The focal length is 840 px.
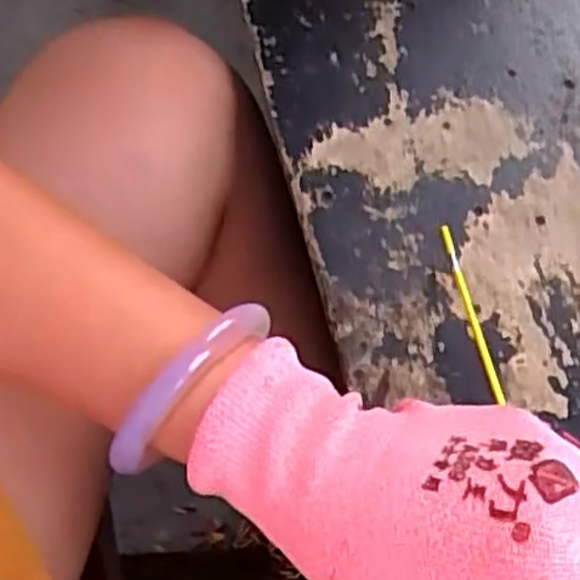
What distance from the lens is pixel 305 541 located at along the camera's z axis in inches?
9.42

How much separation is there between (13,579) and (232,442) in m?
0.245

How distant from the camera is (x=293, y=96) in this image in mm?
419

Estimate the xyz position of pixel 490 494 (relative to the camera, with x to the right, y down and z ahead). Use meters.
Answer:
(0.054, 0.055, 0.221)

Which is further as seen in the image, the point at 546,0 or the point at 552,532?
the point at 546,0

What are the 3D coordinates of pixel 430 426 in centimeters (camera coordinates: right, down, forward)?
(4.3, 4.2, 25.5)

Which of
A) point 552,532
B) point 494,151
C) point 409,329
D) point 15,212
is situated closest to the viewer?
point 552,532

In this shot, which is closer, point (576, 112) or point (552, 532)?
point (552, 532)

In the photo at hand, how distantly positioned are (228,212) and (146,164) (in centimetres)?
5.1

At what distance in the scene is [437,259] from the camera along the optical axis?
363 millimetres

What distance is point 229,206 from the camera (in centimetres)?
47.3

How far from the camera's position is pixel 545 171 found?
0.379 meters

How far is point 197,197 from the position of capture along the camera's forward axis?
1.553 ft

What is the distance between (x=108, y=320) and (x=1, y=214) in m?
0.051

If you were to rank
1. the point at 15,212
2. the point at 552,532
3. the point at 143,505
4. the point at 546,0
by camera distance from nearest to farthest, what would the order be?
1. the point at 552,532
2. the point at 15,212
3. the point at 546,0
4. the point at 143,505

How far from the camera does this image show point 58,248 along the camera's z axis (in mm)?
293

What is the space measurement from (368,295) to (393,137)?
8.8 centimetres

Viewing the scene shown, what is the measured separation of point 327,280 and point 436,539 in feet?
0.529

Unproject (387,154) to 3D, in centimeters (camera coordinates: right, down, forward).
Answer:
(4.7, -6.4, 39.3)

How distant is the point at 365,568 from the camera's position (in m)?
0.228

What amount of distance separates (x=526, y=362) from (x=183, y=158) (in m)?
0.222

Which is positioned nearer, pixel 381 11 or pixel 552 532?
pixel 552 532

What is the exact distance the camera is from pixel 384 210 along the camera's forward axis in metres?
0.378
